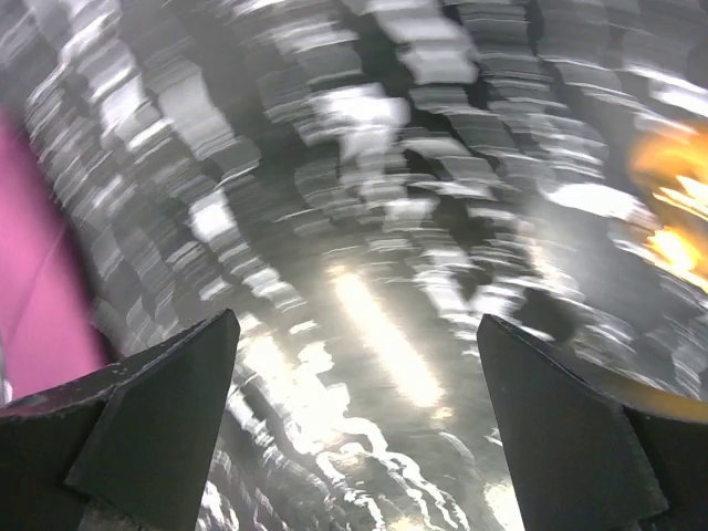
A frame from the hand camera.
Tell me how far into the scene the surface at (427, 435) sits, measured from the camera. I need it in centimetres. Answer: about 31.0 centimetres
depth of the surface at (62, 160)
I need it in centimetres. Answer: about 31.5 centimetres
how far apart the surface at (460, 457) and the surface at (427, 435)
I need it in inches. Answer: about 1.1 inches
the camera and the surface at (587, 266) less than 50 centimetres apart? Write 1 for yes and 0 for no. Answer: 1
